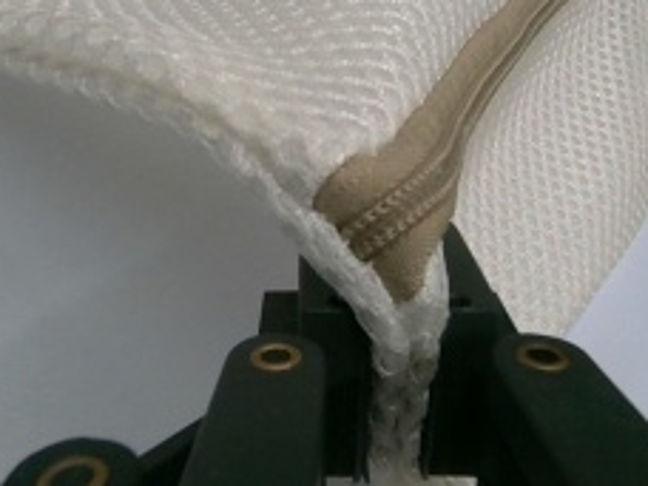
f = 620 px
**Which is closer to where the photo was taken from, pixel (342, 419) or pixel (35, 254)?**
pixel (342, 419)

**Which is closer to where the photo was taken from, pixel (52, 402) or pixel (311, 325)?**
pixel (311, 325)

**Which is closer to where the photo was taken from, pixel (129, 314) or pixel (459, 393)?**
pixel (459, 393)

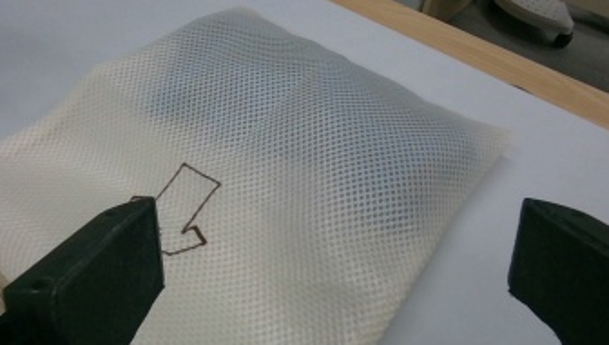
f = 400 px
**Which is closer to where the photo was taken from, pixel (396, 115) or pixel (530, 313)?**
pixel (530, 313)

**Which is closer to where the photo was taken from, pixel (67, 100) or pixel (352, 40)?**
pixel (67, 100)

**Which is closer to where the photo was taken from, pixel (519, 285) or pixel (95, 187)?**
pixel (519, 285)

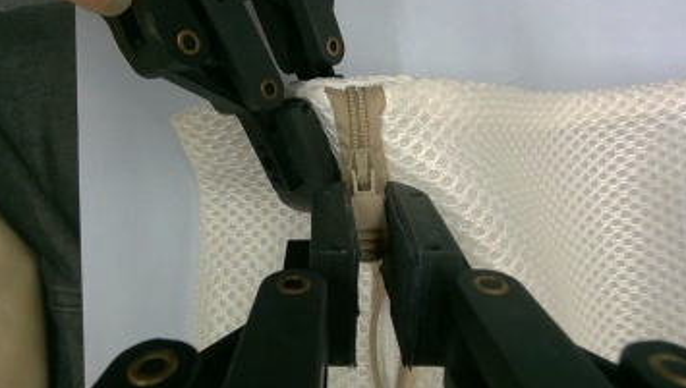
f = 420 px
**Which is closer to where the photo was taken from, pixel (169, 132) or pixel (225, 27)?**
pixel (225, 27)

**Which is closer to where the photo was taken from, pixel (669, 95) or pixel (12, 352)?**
pixel (669, 95)

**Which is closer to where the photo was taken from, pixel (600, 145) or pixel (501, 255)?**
pixel (501, 255)

